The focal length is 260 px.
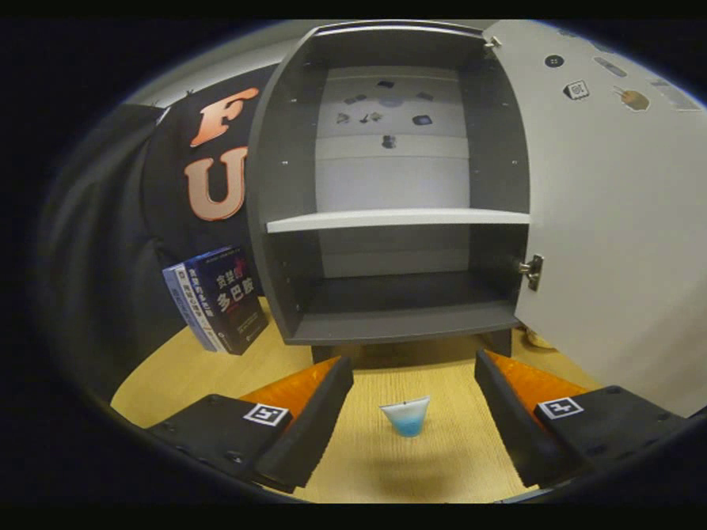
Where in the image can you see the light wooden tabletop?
(159, 380)

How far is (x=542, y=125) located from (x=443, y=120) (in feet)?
1.200

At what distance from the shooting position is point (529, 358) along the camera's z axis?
1.313 feet

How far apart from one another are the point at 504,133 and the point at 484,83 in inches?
7.25

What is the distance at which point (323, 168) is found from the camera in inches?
23.63

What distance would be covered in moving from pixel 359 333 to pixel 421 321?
0.384 ft

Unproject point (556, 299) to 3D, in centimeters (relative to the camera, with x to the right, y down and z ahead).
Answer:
(28.4, 5.6, 28.3)

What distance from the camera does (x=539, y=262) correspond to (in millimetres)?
317

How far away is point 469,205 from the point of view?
60.6cm

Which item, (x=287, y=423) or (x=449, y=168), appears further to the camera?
(x=449, y=168)

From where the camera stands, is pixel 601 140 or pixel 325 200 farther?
pixel 325 200

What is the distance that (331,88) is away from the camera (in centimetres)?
54.0

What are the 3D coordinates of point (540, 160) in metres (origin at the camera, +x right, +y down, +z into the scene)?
(0.256, -0.179, 0.272)

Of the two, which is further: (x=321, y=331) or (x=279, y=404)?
(x=321, y=331)

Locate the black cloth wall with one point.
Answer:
(135, 214)

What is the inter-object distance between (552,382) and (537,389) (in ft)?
0.033

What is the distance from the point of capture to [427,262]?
2.287ft

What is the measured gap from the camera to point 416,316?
47.3 centimetres

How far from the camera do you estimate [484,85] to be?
0.392 meters
